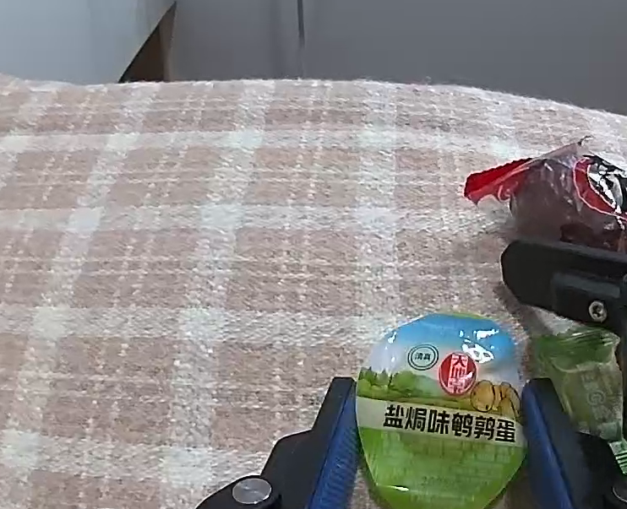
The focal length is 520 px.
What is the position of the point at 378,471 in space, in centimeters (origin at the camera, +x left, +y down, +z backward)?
(-1.3, 4.8, -10.9)

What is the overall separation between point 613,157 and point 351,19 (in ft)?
1.52

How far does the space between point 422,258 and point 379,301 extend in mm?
21

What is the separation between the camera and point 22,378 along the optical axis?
0.13 m

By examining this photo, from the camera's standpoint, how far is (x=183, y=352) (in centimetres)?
13.3

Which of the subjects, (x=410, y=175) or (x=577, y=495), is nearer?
(x=577, y=495)

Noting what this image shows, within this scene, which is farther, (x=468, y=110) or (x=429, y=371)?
(x=468, y=110)

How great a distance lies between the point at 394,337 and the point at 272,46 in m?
0.57

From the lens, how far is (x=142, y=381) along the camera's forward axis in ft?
0.42

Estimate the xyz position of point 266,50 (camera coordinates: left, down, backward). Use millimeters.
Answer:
(68, -252, -616)

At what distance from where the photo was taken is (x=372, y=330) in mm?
137

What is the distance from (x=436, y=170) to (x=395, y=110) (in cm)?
3.5

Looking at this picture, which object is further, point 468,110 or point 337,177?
point 468,110

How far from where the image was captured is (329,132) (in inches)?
7.37

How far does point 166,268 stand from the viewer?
15.0 centimetres

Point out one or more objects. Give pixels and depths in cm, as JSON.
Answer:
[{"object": "pink-and-cream plaid woven blanket", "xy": [56, 238], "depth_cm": 15.7}]

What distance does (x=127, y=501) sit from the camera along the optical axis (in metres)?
0.11

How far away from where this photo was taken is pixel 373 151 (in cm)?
18.1
